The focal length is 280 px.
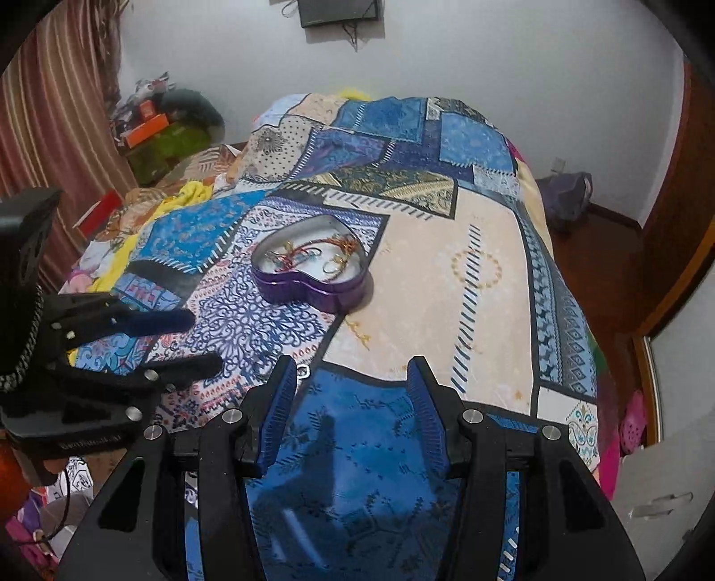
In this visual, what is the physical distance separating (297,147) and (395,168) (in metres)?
0.36

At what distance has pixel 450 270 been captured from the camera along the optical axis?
25.7cm

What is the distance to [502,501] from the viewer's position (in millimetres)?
42

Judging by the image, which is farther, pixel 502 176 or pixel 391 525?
pixel 502 176

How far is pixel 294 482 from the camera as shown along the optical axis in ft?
0.39

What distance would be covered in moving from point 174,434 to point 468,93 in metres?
1.59

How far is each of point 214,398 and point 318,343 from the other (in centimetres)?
9.1

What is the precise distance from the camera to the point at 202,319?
234mm

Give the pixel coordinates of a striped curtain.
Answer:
[58, 111]

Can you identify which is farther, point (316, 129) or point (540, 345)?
point (316, 129)

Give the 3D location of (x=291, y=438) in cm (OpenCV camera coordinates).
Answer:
(-3.3, 8.5, 14.6)

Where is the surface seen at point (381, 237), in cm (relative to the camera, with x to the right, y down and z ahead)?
(3.6, -6.2, 29.0)

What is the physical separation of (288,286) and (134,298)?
7.96 inches

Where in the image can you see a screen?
(339, 11)

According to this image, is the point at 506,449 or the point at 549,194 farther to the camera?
the point at 549,194

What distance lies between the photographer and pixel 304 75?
1.15 m

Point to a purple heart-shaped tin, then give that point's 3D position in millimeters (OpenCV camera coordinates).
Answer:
(312, 272), at (-30, -19, 230)

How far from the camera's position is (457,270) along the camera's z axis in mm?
256

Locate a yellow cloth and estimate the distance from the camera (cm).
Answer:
[187, 194], 63.4 cm

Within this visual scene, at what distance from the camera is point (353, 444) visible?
139 mm

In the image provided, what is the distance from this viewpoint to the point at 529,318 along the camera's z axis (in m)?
0.21
